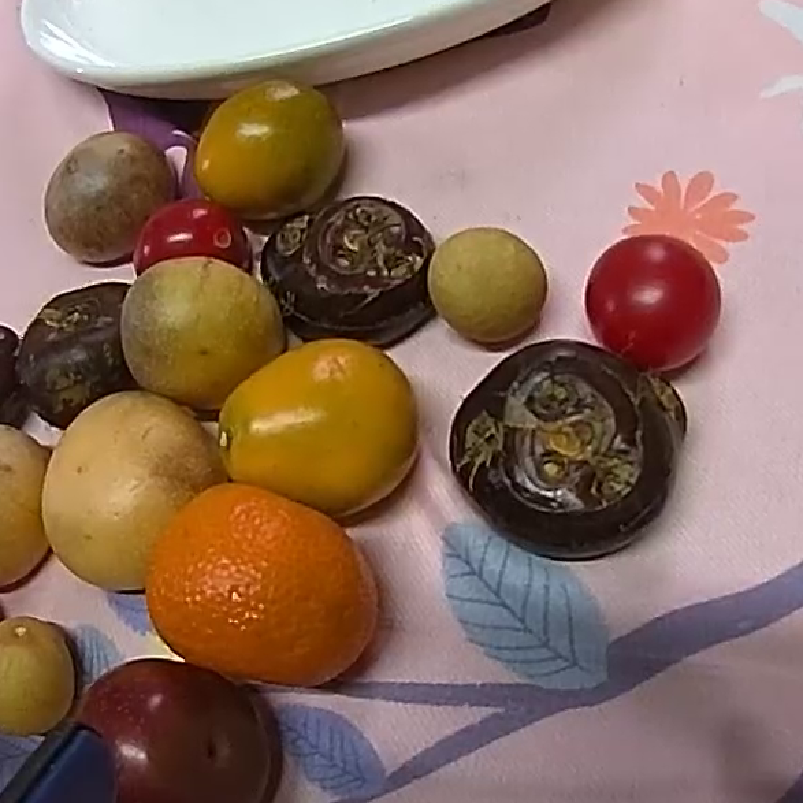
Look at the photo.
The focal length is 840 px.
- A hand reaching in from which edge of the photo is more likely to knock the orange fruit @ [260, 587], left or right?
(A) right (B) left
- B
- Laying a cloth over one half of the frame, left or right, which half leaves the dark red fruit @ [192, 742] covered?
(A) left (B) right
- A
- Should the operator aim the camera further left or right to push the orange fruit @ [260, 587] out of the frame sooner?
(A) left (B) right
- B
